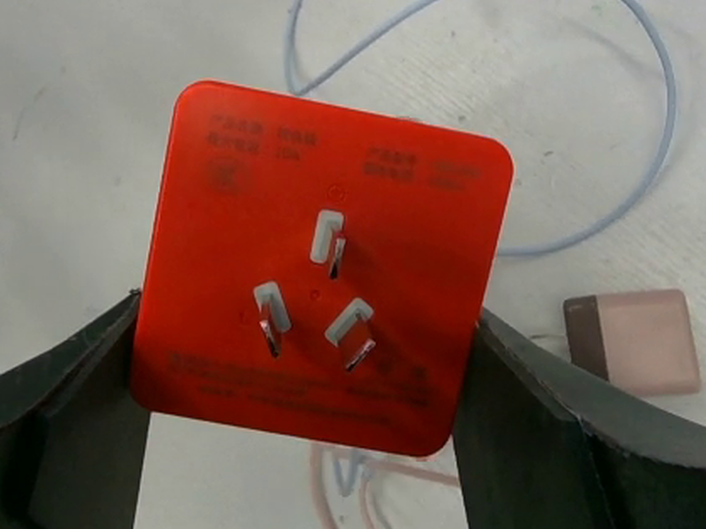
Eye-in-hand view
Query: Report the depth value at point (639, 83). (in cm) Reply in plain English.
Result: The camera sees point (639, 83) at a depth of 30 cm.
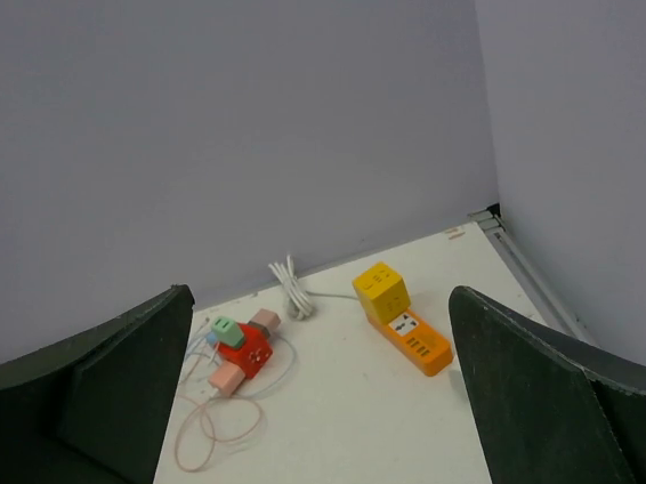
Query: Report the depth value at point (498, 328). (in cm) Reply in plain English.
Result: The camera sees point (498, 328) at a depth of 11 cm.
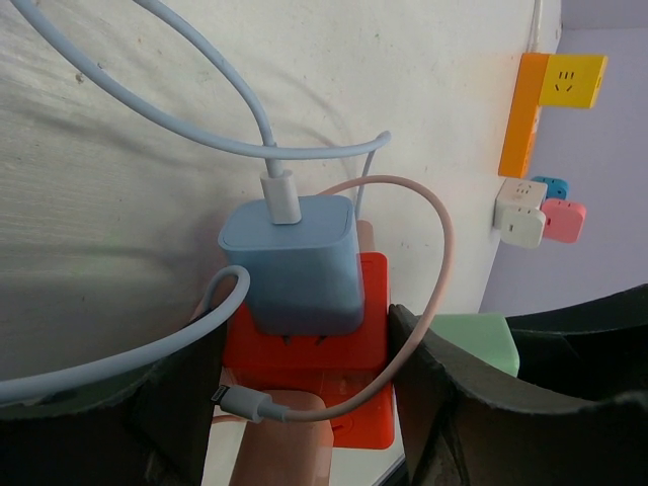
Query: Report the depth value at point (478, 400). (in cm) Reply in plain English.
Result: The camera sees point (478, 400) at a depth of 6 cm.
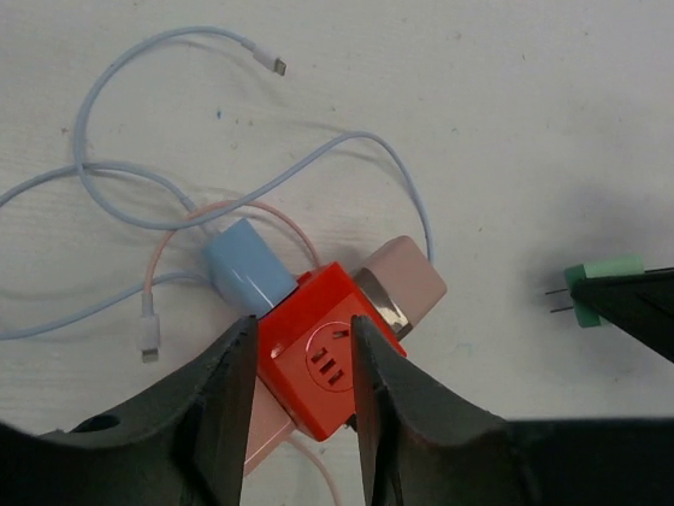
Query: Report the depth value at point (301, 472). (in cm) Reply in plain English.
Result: The camera sees point (301, 472) at a depth of 27 cm.
